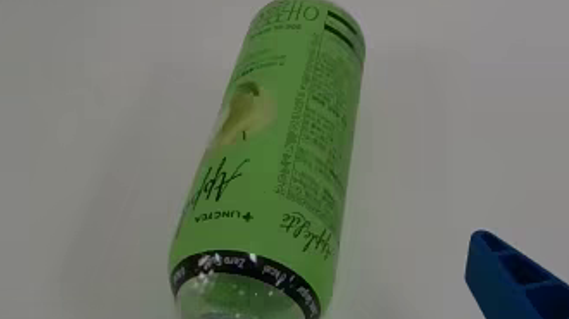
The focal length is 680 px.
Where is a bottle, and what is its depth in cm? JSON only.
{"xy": [256, 247], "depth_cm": 23.0}
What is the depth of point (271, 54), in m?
0.310
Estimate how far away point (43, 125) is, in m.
0.365
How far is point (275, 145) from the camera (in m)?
0.263
